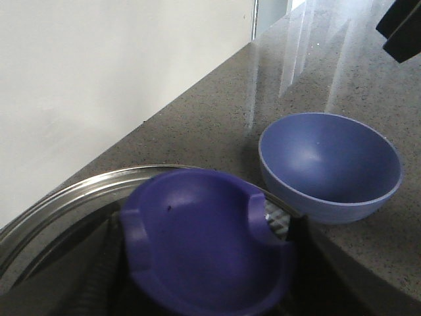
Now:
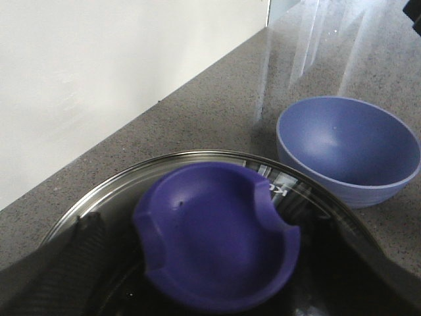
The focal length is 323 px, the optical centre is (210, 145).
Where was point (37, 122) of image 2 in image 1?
[17, 151]
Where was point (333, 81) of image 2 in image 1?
[316, 94]
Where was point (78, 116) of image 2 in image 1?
[60, 142]
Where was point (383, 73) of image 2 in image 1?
[366, 85]
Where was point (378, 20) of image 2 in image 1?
[360, 31]
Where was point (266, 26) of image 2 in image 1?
[250, 41]
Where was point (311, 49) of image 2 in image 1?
[294, 63]
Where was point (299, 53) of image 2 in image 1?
[283, 68]
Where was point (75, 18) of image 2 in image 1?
[54, 46]
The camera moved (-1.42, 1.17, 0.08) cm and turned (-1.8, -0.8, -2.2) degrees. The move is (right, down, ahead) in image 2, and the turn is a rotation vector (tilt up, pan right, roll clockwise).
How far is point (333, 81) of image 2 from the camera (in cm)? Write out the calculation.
Match in image 1: (316, 94)
Lens distortion: small
Without the rotation = (316, 94) rotated by (1.8, 0.8, 2.2) degrees = (324, 88)
Parallax in x = 324 − 333 = -9 px, too small to triangulate
Estimated depth ≈ 56.6 cm
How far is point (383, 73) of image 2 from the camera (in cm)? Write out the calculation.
Match in image 1: (366, 85)
Lens distortion: small
Without the rotation = (366, 85) rotated by (1.8, 0.8, 2.2) degrees = (375, 80)
Parallax in x = 375 − 383 = -8 px, too small to triangulate
Estimated depth ≈ 59.1 cm
